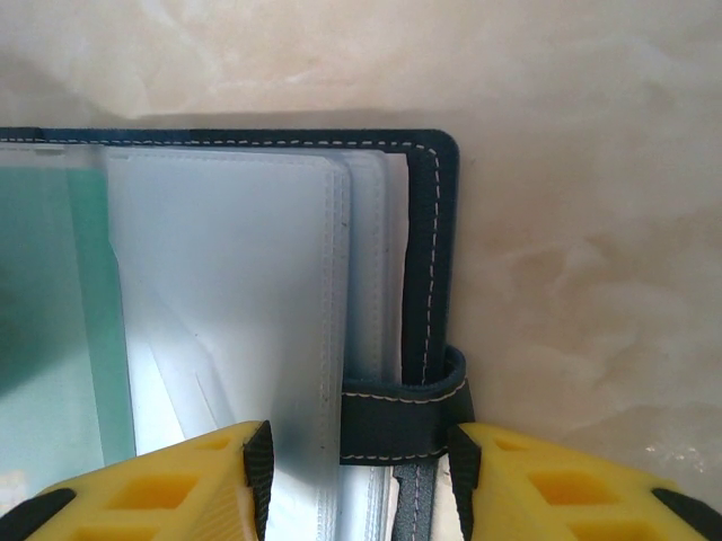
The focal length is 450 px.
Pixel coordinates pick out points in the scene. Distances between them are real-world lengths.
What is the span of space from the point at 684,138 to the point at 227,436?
9.4 centimetres

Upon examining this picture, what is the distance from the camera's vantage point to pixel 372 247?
0.082 meters

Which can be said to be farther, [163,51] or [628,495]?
[163,51]

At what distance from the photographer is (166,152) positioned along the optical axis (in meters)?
0.092

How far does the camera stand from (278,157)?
0.082 metres

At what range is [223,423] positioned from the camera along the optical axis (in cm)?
10.1

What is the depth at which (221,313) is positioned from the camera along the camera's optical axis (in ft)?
0.308

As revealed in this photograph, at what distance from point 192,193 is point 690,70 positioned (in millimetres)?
91

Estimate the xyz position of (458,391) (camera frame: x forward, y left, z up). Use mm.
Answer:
(87, -19, -23)

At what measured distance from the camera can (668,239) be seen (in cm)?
7.5

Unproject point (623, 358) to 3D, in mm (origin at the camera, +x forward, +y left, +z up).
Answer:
(81, -48, -15)

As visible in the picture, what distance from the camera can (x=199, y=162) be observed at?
0.290 ft

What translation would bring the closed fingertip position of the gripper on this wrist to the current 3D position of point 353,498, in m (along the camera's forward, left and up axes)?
(0.005, 0.002, -0.014)

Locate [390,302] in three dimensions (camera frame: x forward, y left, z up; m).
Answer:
(0.084, -0.006, -0.005)

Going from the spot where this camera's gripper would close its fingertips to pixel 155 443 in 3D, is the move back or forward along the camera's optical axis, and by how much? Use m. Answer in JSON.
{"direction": "forward", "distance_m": 0.023}

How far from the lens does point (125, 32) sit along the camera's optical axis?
101 millimetres

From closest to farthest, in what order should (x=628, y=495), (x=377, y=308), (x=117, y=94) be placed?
(x=628, y=495) < (x=377, y=308) < (x=117, y=94)

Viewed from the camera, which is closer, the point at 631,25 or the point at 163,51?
the point at 631,25

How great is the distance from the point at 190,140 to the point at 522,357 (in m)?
0.086

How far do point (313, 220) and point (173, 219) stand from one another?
3.3 centimetres

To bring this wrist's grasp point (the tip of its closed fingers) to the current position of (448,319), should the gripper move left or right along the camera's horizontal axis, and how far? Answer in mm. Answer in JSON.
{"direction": "right", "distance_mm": 17}

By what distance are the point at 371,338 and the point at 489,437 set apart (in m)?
0.028

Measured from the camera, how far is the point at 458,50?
0.080 meters

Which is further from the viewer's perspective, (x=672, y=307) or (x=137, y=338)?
(x=137, y=338)

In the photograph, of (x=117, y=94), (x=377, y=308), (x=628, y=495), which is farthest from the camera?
(x=117, y=94)

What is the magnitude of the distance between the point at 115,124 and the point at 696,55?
11.9 cm

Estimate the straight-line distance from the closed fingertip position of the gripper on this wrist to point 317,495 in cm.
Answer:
1.7
